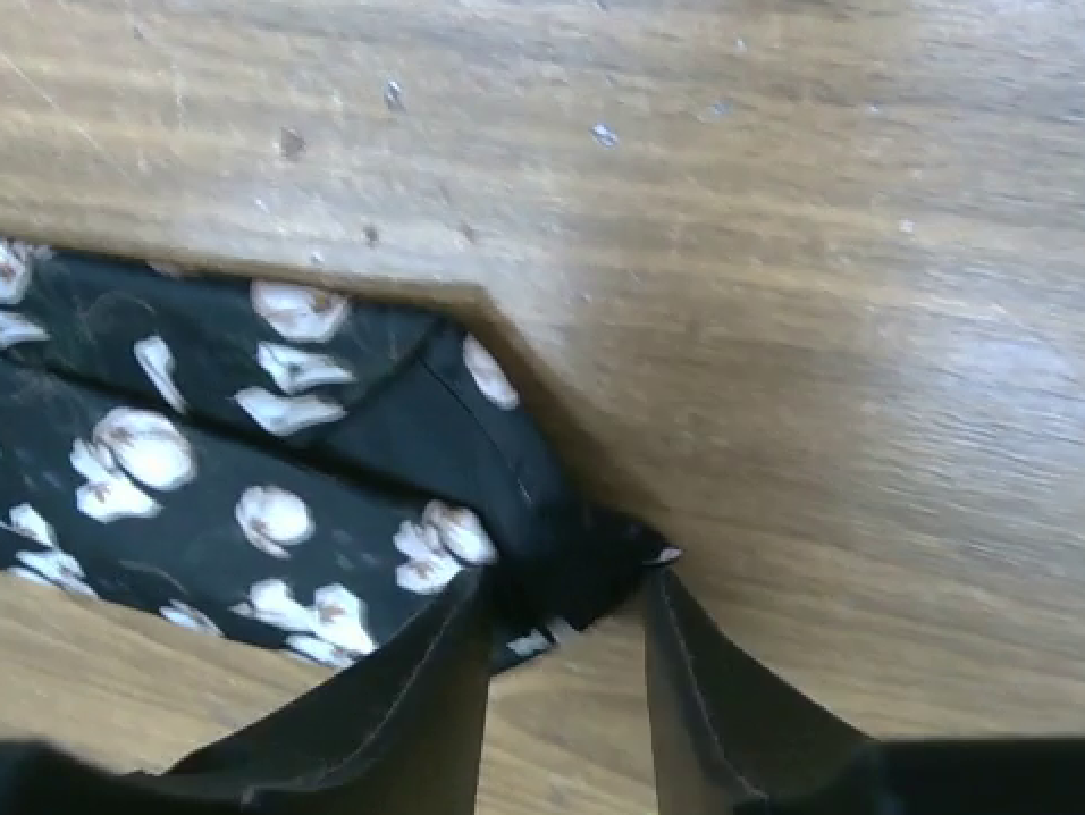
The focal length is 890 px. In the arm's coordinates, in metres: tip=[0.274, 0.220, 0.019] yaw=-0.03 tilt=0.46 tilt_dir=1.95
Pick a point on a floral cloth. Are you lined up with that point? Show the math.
Floral cloth: at (257, 461)
Going straight down, the gripper lands at: (566, 590)
Error right in the image ≈ -0.052 m
Error up in the image ≈ 0.020 m
Image right, in the arm's axes = (cos(yaw), sin(yaw)) = (cos(-0.03), sin(-0.03)) = (1.000, -0.030)
Image up, in the arm's axes = (-sin(yaw), cos(yaw)) = (0.030, 1.000)
Move = error right * image right + error up * image up = -0.052 * (1.000, -0.030) + 0.020 * (0.030, 1.000) = (-0.051, 0.022) m
Goal = tip + move = (0.274, 0.220) + (-0.051, 0.022) = (0.223, 0.242) m
Distance to move = sqrt((-0.051)^2 + 0.022^2) = 0.056 m
Lined up (within 0.02 m)? 0.056 >= 0.02, so no
